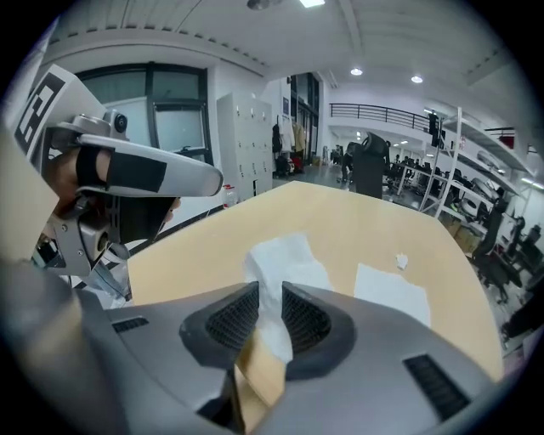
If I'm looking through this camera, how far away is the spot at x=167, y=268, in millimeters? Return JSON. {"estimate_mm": 250}
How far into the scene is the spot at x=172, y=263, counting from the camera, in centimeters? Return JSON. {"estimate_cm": 26.2}
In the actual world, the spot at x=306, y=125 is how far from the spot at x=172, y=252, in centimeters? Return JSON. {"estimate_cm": 534.8}
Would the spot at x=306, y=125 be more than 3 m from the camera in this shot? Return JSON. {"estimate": true}
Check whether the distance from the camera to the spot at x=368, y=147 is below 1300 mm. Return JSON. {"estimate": true}
